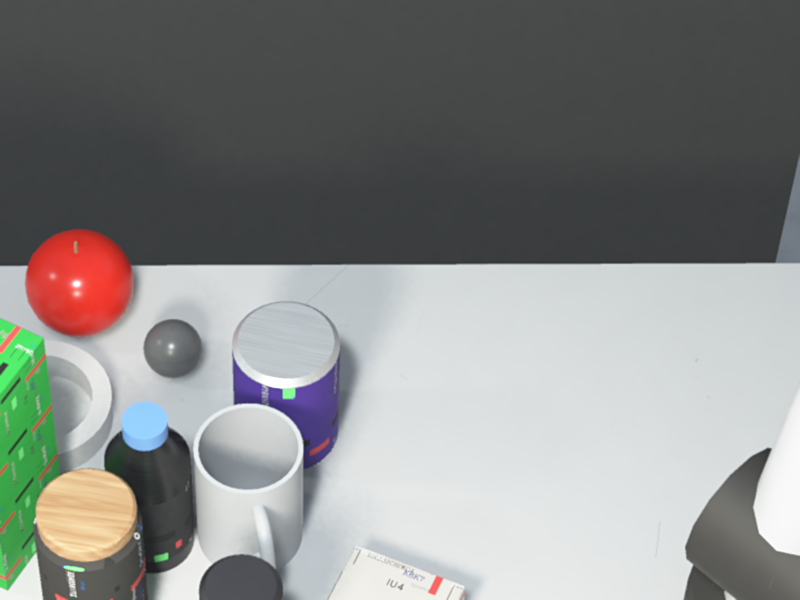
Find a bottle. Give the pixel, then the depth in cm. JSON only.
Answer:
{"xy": [156, 483], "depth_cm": 179.2}

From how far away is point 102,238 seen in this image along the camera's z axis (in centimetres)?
196.7

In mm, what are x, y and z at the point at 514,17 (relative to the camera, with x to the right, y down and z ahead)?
(93, -228, 2204)

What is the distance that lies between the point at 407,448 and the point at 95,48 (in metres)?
0.487

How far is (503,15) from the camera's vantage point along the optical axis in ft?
7.223

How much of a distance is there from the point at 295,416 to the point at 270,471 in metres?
0.048

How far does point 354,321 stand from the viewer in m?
2.010

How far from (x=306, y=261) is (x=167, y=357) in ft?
1.687

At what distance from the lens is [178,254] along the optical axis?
2431 millimetres

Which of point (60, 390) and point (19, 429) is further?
point (60, 390)

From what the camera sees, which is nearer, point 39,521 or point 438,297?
point 39,521

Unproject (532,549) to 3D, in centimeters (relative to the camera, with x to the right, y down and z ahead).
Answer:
(9.2, 17.3, 189.3)

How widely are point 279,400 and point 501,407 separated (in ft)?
0.633

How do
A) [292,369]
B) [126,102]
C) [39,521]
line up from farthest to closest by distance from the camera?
1. [126,102]
2. [292,369]
3. [39,521]

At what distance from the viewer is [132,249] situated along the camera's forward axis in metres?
2.424

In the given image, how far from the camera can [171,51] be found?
7.295ft

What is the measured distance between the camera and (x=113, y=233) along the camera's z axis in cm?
240.6

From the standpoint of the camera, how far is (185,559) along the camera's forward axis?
6.163 ft

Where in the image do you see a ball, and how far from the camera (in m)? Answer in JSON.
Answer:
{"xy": [172, 348], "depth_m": 1.942}
